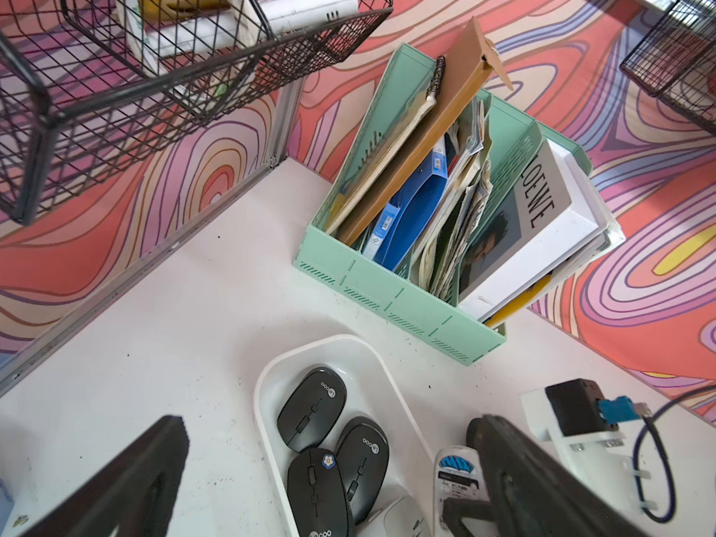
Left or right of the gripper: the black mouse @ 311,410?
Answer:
left
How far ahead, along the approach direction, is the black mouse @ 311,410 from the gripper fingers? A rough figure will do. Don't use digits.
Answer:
one hundred seventy-seven millimetres
